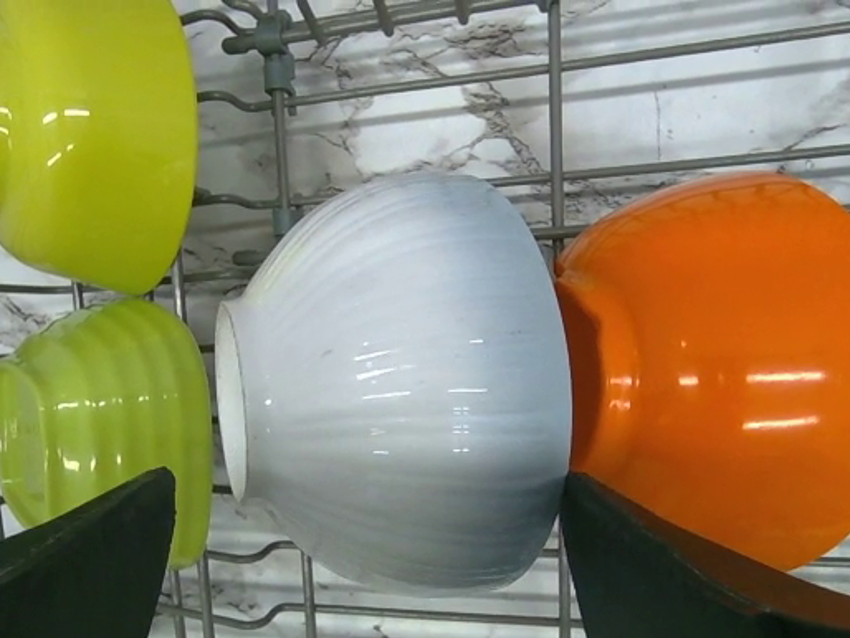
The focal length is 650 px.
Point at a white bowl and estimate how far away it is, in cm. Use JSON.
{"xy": [392, 364], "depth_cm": 13.7}
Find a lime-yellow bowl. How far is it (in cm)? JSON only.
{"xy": [68, 91], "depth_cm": 19.1}
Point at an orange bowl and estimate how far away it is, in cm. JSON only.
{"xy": [738, 321], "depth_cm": 14.7}
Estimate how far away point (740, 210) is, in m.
0.158
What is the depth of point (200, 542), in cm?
23.0
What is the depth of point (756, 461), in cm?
15.0
